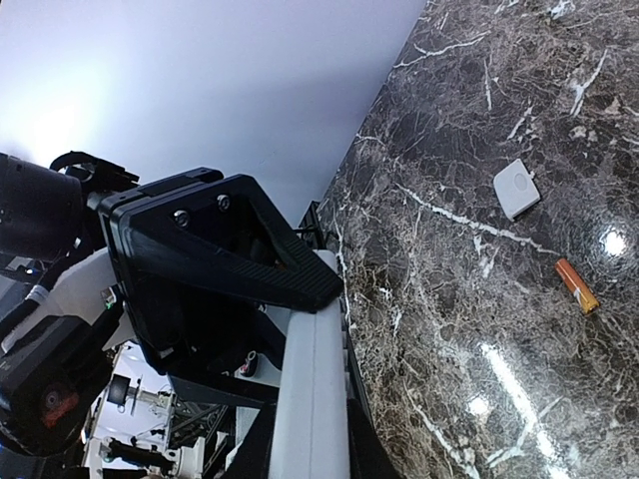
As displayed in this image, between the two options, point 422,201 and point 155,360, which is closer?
point 155,360

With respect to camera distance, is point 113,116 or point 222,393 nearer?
point 222,393

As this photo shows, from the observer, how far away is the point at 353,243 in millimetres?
517

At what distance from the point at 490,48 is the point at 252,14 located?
0.47m

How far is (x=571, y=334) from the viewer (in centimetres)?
16.7

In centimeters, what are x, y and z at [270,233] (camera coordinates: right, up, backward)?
(-1.5, 0.3, -12.8)

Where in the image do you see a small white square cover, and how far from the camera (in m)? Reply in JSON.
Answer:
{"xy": [516, 189], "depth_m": 0.245}

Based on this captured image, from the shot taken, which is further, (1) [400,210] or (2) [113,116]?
(2) [113,116]

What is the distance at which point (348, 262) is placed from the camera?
513 mm

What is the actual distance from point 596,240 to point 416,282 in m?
0.20

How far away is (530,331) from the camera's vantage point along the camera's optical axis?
0.20 metres

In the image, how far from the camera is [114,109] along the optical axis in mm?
626

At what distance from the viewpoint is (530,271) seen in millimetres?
215

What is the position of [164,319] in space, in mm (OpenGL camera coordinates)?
(-67, -36, -145)

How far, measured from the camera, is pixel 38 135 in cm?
61.6

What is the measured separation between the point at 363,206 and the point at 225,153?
0.35m

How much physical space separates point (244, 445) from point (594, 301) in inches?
8.02

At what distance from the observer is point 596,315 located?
6.07 inches
